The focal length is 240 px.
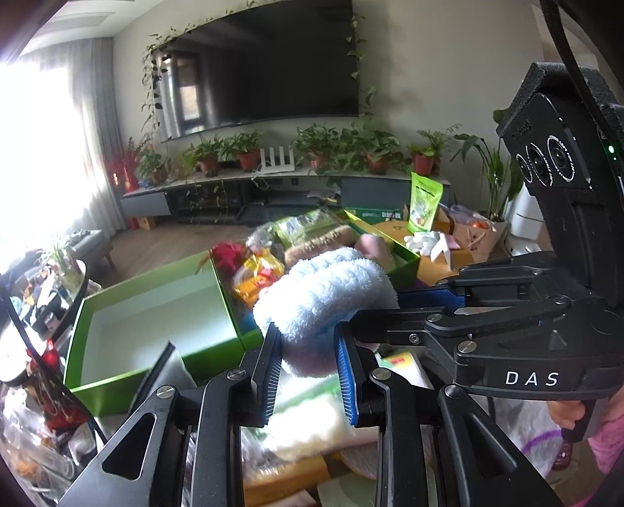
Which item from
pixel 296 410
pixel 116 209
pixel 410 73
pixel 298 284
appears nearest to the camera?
pixel 298 284

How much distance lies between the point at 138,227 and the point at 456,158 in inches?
111.32

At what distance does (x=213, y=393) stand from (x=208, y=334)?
28.7 cm

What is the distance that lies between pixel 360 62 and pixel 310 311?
164.5cm

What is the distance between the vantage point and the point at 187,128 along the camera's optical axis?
1.49 meters

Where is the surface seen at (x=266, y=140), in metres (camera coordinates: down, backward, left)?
(-0.870, -1.486, 0.303)

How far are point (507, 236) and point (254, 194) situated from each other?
1.87 m

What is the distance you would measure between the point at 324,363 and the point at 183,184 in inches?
73.38

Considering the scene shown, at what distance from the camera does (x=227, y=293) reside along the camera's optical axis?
302 millimetres

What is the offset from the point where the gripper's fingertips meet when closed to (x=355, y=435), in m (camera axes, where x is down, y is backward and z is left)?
(0.113, -0.041, -0.039)

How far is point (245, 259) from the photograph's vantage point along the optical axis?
353 mm

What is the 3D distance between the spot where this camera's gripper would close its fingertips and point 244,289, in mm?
196

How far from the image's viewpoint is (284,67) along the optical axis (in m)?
1.13

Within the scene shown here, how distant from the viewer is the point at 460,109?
3.592 ft

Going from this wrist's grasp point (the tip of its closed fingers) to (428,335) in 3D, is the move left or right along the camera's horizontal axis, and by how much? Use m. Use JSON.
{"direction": "right", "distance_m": 0.048}

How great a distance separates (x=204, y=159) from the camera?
4.798 ft

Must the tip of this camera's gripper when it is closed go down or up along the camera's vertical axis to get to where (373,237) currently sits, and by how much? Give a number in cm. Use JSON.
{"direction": "up", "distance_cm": 7.6}

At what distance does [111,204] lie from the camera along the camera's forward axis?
1.76 meters

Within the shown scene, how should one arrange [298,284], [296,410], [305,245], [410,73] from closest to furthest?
[298,284] → [296,410] → [305,245] → [410,73]

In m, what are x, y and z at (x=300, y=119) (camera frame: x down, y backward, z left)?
(-0.963, -1.369, 0.065)

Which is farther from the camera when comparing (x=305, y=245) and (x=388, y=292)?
(x=305, y=245)

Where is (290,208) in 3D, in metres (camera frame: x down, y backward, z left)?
(-0.380, -1.546, 0.132)

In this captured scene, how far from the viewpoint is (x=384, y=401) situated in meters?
0.07

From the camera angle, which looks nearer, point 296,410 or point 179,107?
point 296,410

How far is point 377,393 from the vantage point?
0.07 m

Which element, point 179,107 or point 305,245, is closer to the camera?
point 305,245

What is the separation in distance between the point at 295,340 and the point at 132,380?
21.9 centimetres
